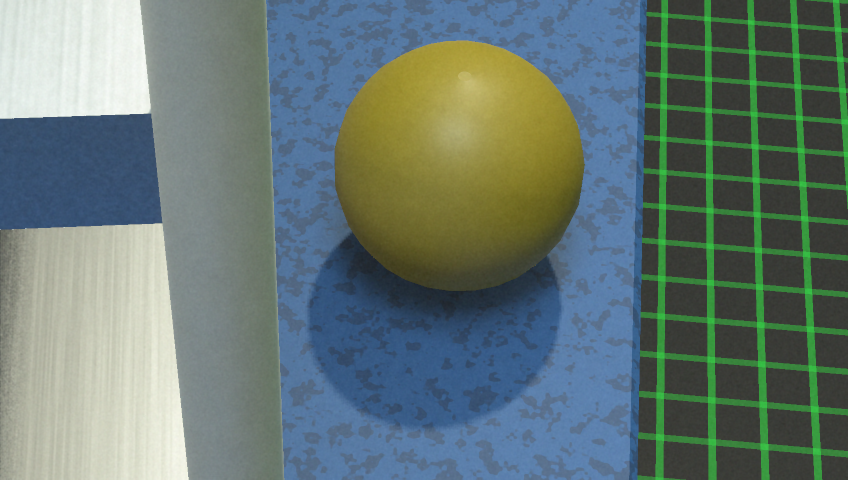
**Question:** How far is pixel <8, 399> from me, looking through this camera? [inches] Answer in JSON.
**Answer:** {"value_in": 16.5}

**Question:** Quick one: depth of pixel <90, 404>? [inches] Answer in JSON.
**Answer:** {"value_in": 16.5}

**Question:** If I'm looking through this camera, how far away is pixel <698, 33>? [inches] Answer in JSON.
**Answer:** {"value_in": 68.3}

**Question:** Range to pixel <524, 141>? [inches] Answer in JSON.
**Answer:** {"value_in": 16.8}

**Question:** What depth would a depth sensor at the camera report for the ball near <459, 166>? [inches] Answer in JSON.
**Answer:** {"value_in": 16.7}

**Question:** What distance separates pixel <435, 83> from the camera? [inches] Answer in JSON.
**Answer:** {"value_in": 16.9}

